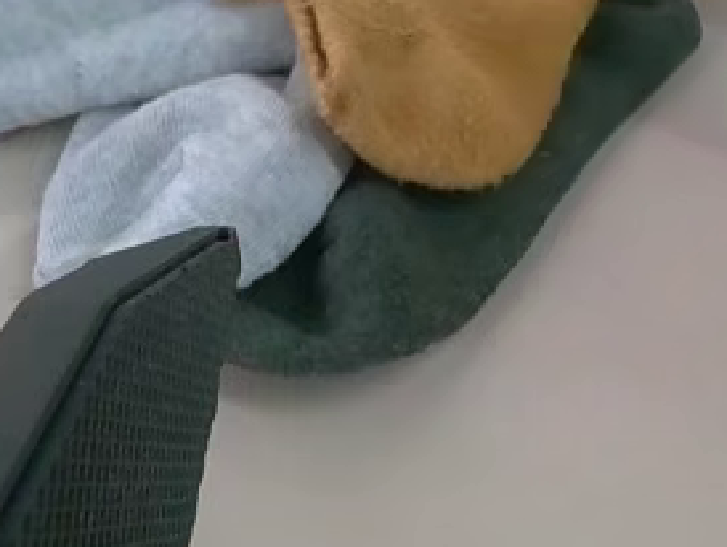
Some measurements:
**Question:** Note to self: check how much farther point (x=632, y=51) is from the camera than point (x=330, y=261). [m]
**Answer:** 0.050

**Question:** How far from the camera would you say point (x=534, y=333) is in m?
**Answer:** 0.230

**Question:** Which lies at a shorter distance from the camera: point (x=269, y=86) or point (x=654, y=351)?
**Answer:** point (x=654, y=351)

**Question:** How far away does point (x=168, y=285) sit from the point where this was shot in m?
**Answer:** 0.088

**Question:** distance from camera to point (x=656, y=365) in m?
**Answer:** 0.224

